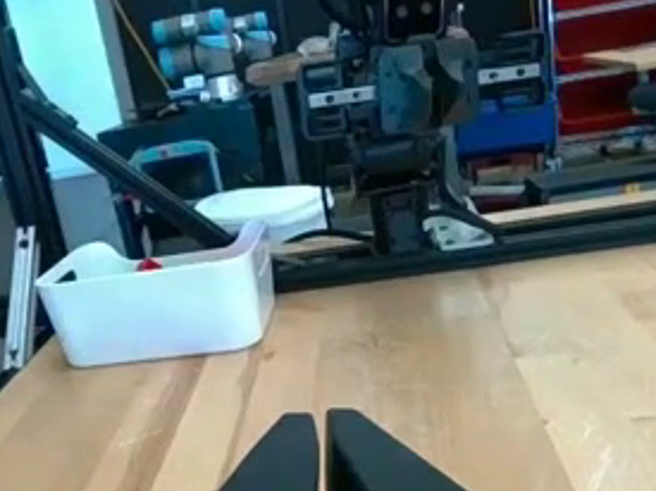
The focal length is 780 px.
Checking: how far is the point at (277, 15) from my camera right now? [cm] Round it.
That's 377 centimetres.
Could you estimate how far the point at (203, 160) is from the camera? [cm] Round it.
Looks like 272 centimetres.
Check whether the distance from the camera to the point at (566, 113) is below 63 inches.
Nope.
